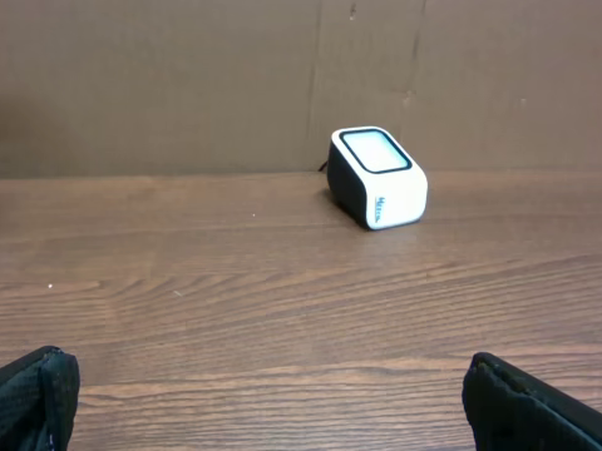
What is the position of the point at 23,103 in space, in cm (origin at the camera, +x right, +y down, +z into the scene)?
(-37.8, -16.7, 52.0)

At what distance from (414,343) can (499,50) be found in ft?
1.601

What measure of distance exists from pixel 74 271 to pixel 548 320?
1.464 feet

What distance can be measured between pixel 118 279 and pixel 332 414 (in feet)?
0.769

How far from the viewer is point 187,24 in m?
0.515

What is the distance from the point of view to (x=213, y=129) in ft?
1.939

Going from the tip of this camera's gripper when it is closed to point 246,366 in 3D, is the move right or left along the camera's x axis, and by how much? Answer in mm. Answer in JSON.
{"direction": "left", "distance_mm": 33}

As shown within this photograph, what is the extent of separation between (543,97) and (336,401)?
2.019 ft

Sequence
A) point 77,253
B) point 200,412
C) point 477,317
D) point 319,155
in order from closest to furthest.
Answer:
1. point 200,412
2. point 477,317
3. point 77,253
4. point 319,155

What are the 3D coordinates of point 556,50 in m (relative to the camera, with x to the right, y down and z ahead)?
(0.377, -0.260, 0.634)

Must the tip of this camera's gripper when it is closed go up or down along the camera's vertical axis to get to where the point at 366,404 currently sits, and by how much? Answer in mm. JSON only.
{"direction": "down", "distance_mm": 90}

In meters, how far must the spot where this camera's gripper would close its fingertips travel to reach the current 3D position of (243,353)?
0.233

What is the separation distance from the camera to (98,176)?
0.581 meters

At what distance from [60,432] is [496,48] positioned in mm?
695

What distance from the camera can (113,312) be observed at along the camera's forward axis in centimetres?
34.0

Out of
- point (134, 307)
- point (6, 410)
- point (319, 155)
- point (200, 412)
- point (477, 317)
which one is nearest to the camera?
point (6, 410)

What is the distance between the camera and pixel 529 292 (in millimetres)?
416

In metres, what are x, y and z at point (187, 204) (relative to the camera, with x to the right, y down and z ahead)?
(-0.148, -0.027, 0.520)

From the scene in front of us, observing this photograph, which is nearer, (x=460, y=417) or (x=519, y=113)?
(x=460, y=417)

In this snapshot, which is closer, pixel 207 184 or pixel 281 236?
pixel 281 236

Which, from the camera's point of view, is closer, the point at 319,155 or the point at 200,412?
the point at 200,412

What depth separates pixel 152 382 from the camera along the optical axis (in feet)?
0.930

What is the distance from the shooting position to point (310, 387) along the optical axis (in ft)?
0.963

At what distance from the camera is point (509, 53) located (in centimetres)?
62.1

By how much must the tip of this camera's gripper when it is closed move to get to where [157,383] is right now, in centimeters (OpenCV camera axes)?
(-9.4, 8.0, 18.8)

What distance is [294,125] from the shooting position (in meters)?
0.611

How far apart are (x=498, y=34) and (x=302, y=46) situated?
0.284 metres
